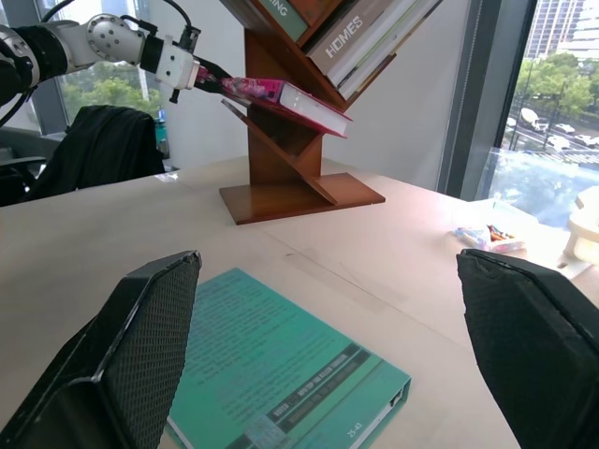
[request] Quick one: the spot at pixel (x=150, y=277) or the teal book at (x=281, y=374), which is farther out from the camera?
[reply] The teal book at (x=281, y=374)
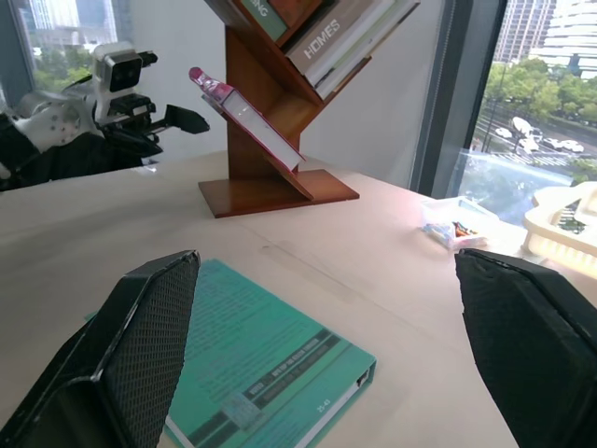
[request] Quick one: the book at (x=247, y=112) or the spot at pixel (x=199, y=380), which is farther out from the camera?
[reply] The book at (x=247, y=112)
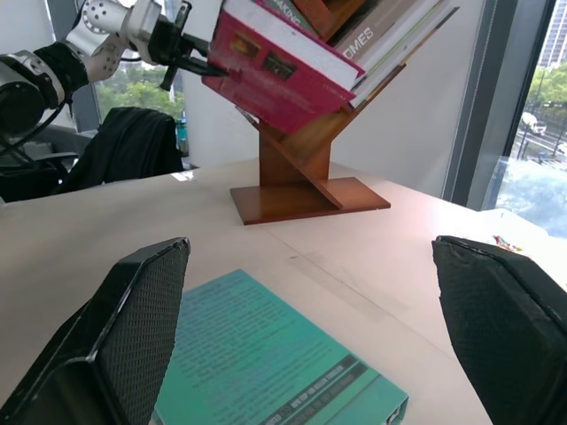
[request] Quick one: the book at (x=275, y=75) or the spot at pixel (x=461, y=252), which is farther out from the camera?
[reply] The book at (x=275, y=75)
